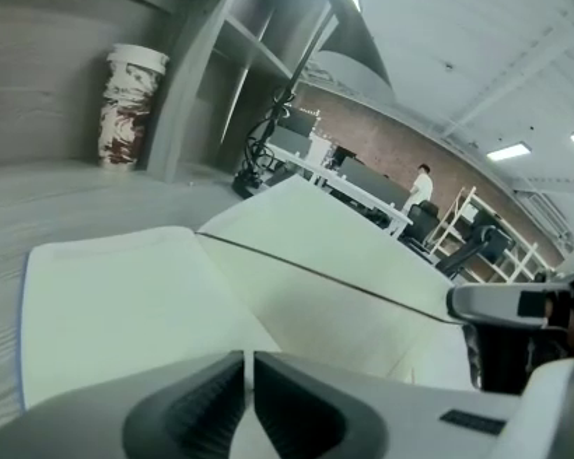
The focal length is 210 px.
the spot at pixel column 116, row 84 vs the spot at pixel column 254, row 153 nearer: the spot at pixel column 116, row 84
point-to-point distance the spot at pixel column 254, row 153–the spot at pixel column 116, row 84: 26.8 centimetres
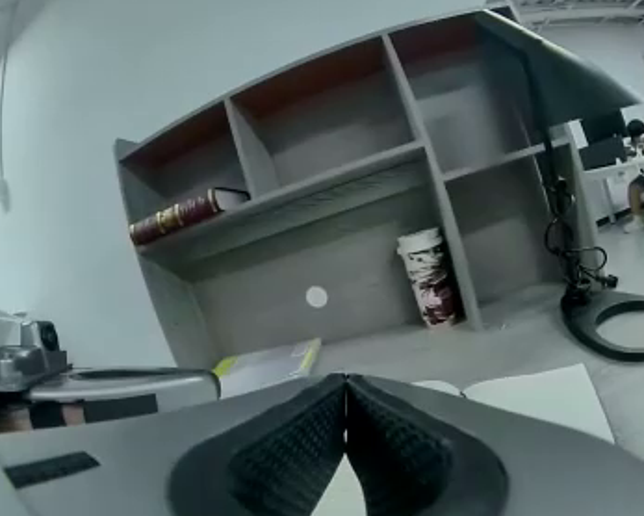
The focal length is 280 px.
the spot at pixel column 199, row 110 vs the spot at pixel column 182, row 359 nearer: the spot at pixel column 199, row 110
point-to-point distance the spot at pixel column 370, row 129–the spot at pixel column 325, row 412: 54.5 centimetres
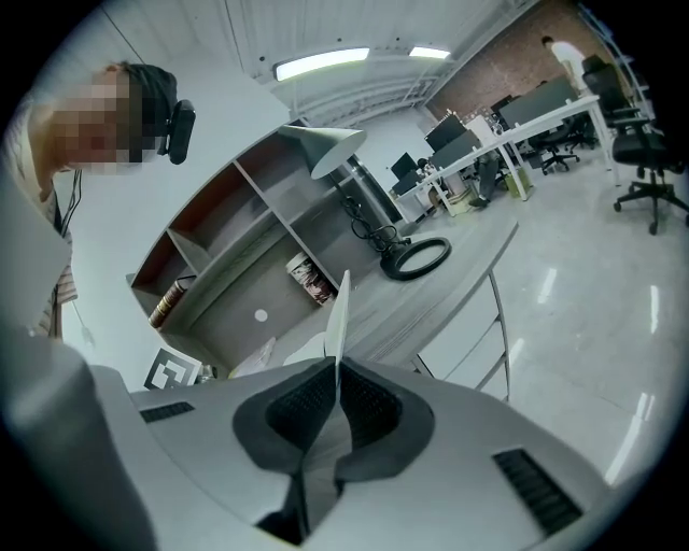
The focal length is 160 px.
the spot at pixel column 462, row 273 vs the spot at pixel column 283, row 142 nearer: the spot at pixel column 462, row 273
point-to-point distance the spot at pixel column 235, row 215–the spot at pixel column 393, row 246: 54.8 centimetres
